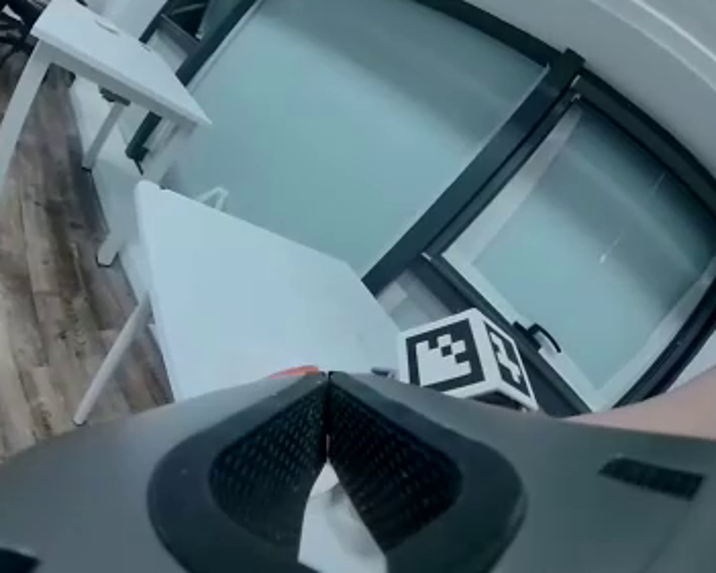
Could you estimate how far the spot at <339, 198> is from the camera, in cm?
I'd estimate 112.8 centimetres.
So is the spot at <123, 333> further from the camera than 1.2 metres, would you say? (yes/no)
No
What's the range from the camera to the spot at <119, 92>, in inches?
23.0 inches or so.
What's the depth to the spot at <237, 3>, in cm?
115.7 centimetres from the camera.
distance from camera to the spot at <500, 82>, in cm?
Approximately 90.5 centimetres.
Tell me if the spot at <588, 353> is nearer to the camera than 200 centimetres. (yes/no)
Yes
